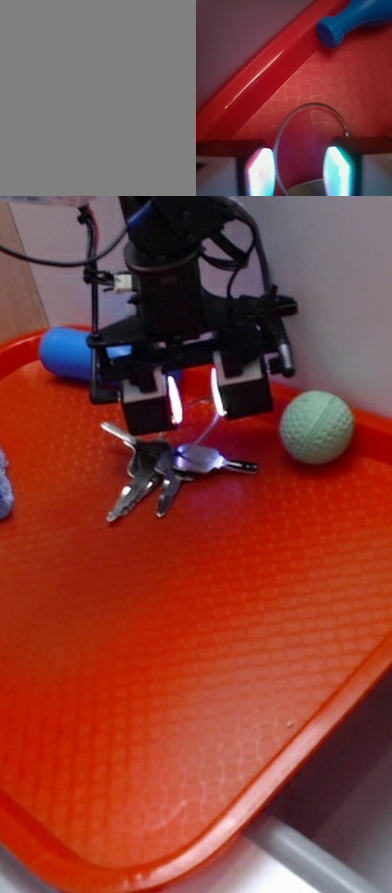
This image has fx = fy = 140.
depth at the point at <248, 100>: 0.081 meters.
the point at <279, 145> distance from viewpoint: 0.084 meters.
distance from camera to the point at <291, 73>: 0.091 meters.
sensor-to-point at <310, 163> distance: 0.081 meters.
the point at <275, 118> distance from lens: 0.087 meters.
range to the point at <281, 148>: 0.084 meters.
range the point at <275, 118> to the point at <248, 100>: 0.020 meters.
